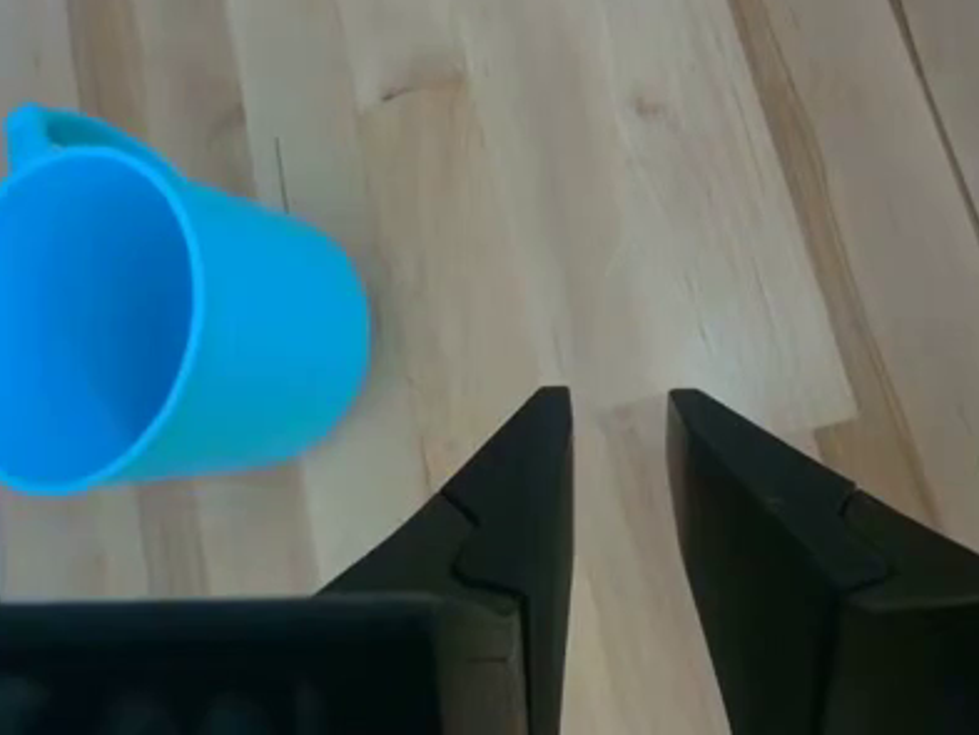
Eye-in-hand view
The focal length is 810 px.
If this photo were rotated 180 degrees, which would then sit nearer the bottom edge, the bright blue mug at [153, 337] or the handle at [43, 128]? the handle
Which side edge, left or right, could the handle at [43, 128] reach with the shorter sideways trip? left
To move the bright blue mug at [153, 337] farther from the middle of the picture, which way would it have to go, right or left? left
